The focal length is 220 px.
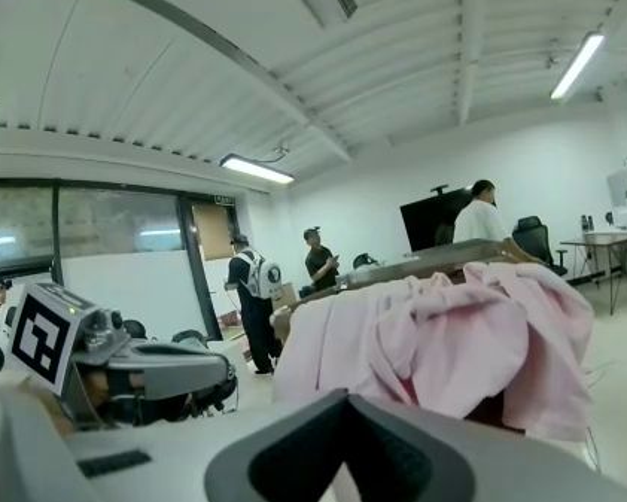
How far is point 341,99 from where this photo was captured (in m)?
2.323

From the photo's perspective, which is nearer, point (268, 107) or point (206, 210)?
point (268, 107)

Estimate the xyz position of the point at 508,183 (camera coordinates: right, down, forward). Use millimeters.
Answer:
(2704, -1024, 2437)

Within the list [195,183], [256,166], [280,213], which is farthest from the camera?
[280,213]

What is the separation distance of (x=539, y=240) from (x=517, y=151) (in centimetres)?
133.2

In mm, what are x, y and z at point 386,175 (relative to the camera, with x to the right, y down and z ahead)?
(1108, -1202, 3313)

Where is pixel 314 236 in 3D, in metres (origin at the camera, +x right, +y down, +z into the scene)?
(0.016, -0.185, 2.784)

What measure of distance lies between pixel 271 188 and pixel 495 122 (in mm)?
3864

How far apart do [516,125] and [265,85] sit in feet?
11.020

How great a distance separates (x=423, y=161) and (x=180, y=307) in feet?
13.157

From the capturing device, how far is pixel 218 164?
10.454ft

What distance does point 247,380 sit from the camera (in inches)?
92.15

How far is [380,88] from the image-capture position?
2.120m

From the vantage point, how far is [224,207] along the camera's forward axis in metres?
3.692

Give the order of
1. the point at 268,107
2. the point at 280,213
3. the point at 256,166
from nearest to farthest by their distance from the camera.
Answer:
1. the point at 268,107
2. the point at 256,166
3. the point at 280,213

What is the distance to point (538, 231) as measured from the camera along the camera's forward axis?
2.167 metres

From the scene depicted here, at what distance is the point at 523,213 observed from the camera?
7.709ft

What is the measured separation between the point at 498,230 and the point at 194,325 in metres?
3.568

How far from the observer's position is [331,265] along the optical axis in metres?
2.619

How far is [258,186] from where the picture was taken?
152.01 inches

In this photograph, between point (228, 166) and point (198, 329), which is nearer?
point (228, 166)

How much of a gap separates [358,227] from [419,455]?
11.844 ft
